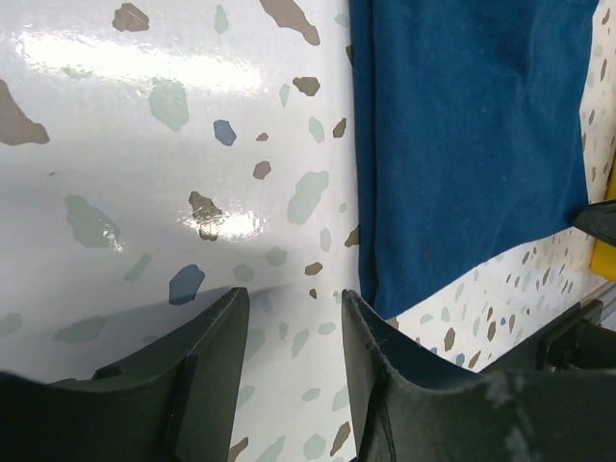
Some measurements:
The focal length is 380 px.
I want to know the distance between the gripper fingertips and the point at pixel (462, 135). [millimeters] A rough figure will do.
140

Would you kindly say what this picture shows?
It shows black gripper fingers near a dark navy piece of fabric on a white speckled surface.

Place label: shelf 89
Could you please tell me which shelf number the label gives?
The label gives shelf 89.

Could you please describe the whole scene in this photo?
A piece of dark navy fabric lies on a shiny white surface speckled with grey-green, brown and blue patches. Black gripper fingers reach in from the bottom edge, and another dark gripper-like tip touches the fabric at the right. Something yellow is partly visible at the right edge, and light reflects off the surface on the left.

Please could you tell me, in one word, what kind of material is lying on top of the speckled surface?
Fabric

